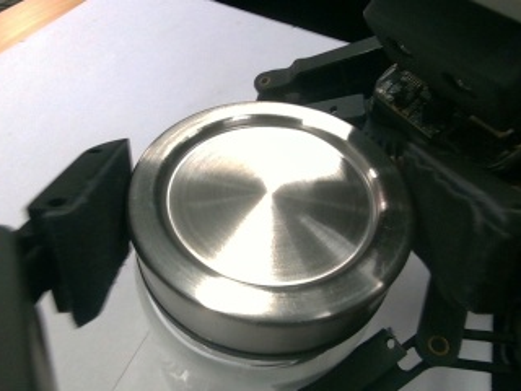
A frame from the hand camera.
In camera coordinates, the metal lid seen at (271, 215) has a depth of 9 cm.
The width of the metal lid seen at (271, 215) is 7 cm.
